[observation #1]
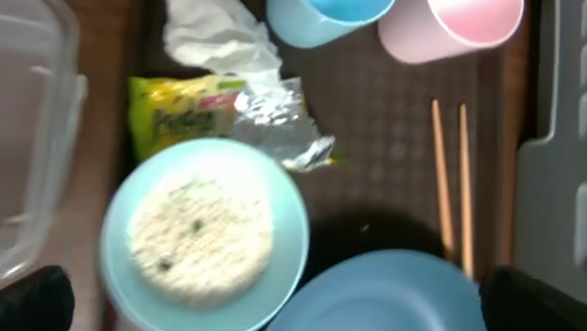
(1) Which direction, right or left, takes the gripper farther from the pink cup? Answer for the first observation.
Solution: left
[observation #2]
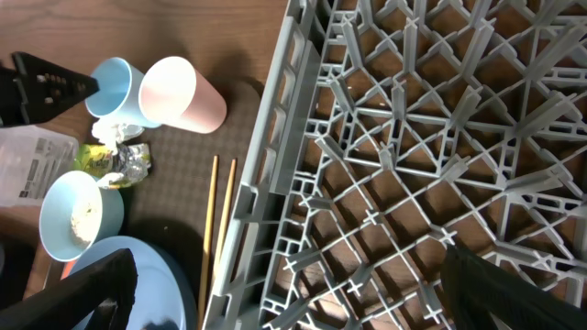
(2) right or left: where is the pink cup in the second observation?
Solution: left
